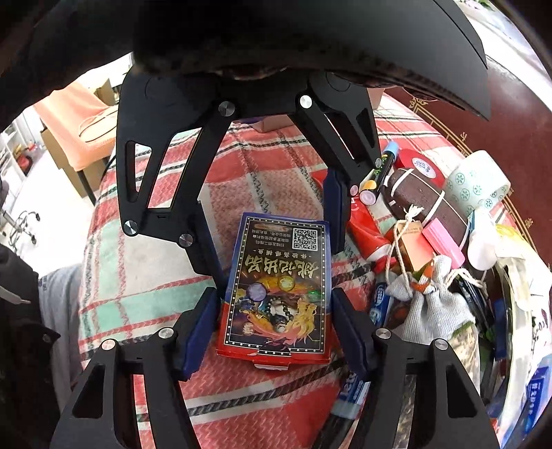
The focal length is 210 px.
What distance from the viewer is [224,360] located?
0.344 ft

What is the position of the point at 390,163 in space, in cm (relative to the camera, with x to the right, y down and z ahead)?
(12.0, -7.5, 18.9)

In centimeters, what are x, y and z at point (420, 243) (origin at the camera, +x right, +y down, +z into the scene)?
(10.7, 0.5, 13.0)

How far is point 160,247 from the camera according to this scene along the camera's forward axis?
5.46 inches

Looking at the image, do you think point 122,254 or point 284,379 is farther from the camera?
point 122,254

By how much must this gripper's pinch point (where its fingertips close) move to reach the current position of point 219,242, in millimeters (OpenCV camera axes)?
(-40, -32, 16)

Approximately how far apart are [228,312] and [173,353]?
38 mm

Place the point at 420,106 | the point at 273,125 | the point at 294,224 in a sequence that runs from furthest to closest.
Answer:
the point at 420,106 → the point at 273,125 → the point at 294,224

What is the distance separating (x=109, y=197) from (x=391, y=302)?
0.255m

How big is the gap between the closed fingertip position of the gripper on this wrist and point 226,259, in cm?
4.1

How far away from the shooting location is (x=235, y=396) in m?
0.093

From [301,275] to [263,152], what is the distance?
0.144m

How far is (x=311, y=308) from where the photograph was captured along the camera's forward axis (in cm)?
10.2

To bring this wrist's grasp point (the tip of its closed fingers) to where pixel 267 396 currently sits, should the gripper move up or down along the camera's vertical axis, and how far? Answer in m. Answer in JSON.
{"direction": "down", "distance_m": 0.053}

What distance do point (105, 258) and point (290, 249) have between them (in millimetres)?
145

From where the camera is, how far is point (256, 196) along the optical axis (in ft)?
0.561

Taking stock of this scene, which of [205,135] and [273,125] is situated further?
[273,125]

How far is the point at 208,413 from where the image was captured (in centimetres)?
8.4

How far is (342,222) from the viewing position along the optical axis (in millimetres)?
117

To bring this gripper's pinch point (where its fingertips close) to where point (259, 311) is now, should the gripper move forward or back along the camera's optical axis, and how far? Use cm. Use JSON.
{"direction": "back", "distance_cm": 2.9}

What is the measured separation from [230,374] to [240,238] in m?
0.080

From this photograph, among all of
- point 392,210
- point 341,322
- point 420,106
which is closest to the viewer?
point 341,322

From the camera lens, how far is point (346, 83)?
0.072 metres

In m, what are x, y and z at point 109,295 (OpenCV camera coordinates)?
(-0.119, 0.042, 0.114)

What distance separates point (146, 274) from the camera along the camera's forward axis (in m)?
0.127

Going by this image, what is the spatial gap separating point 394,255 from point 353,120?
9.7cm

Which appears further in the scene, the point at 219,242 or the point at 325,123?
the point at 219,242
